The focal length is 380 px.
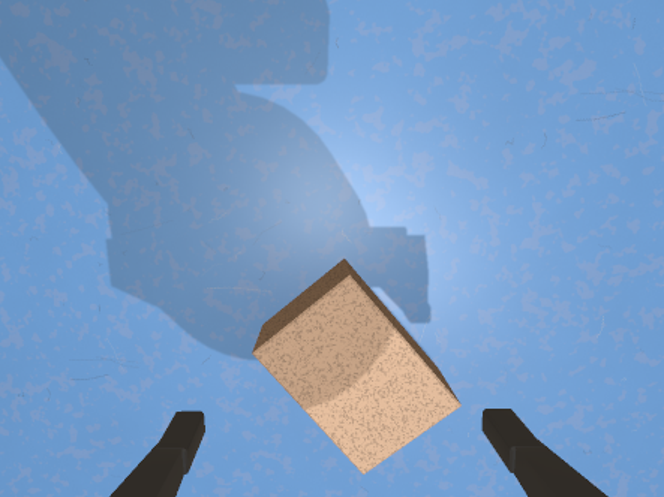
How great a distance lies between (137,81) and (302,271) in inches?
3.95

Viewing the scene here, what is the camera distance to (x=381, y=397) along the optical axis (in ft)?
0.463

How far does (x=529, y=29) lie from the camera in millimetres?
147

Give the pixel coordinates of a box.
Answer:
[354,369]

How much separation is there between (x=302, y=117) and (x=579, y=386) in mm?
164

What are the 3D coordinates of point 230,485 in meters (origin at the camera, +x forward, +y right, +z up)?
(0.179, -0.048, -0.112)

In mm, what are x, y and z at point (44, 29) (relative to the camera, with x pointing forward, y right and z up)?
(140, -112, 85)

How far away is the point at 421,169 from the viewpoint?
0.510 feet

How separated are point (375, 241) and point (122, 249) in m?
0.107

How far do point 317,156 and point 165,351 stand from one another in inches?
4.22

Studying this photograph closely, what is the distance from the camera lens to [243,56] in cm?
14.5

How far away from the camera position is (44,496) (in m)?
0.177

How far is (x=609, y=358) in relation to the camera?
0.567 ft

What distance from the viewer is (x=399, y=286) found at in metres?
0.164

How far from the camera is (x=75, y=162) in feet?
0.490
